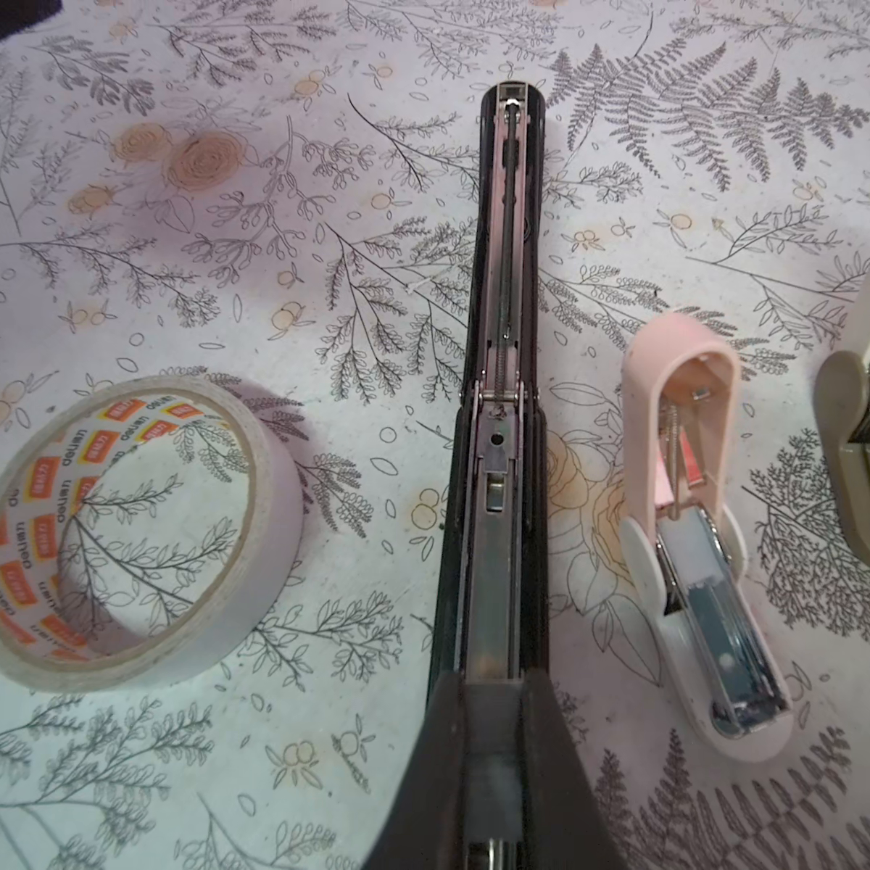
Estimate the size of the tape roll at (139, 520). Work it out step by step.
Actual size ≈ 9.3 cm
Opposite edges: (27, 443), (232, 648)
Apparent size = √((232 - 27)² + (648 - 443)²) = 290 px
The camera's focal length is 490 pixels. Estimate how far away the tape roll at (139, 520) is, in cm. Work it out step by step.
Depth = focal length × actual size / apparent size = 490 × 9.3 / 290 = 15.7 cm
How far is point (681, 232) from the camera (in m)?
0.21
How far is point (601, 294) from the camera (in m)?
0.20
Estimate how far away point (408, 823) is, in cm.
6.0
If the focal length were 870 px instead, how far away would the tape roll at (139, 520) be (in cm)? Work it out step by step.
Depth = focal length × actual size / apparent size = 870 × 9.3 / 290 = 27.9 cm
